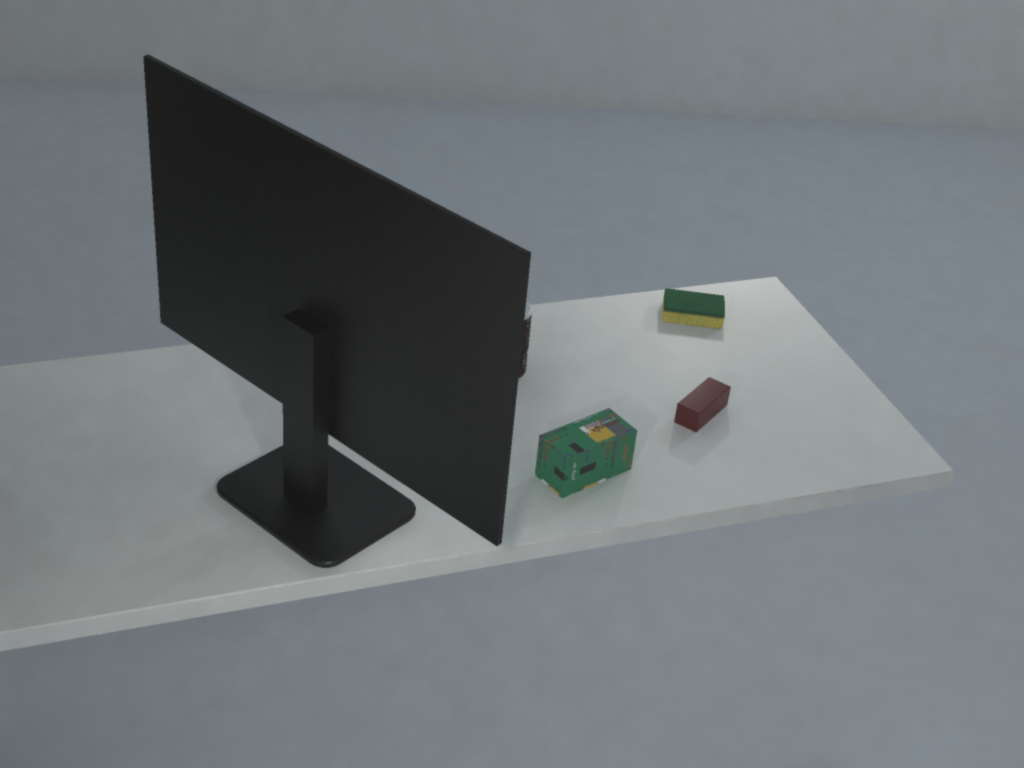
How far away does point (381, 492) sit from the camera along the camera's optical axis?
1.90 m

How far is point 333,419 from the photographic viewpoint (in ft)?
5.84

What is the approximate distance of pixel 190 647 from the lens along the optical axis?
265.2 centimetres

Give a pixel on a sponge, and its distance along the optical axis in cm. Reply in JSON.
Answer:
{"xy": [693, 308], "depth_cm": 229.9}

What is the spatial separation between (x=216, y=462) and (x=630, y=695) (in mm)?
1034

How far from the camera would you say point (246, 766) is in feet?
8.01

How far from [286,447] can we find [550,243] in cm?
222.6

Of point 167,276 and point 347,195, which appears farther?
point 167,276

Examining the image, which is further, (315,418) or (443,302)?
(315,418)

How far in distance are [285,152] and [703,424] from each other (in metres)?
0.76

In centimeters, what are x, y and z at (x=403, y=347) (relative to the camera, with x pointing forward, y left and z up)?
(163.1, 12.0, 4.0)

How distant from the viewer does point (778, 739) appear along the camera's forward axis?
2.59 m

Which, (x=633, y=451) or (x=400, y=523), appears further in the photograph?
(x=633, y=451)

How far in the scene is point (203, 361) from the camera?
212.1 cm

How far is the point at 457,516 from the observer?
1684 mm

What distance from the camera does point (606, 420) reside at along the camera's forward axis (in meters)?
1.97

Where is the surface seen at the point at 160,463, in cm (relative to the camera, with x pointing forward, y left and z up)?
(192.3, 45.8, -10.4)

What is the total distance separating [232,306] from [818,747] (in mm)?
1366

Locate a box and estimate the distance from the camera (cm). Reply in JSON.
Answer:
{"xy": [585, 452], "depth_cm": 190.9}
